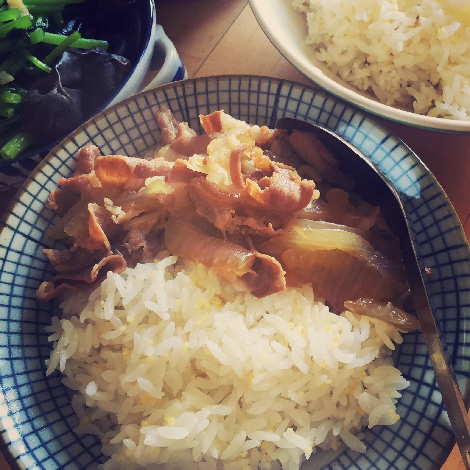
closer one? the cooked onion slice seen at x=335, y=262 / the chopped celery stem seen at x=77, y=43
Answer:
The cooked onion slice.
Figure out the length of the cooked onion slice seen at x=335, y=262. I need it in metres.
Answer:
0.062m.
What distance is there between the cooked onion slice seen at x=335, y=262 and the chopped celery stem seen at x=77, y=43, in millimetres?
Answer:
175mm.
